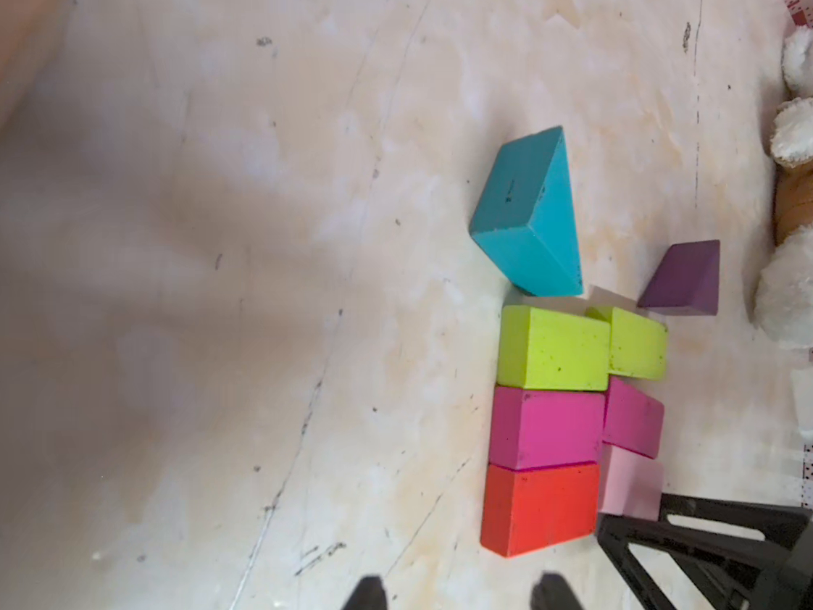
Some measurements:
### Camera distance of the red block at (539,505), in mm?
About 190 millimetres

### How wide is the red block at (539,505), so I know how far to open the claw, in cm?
About 3.0 centimetres

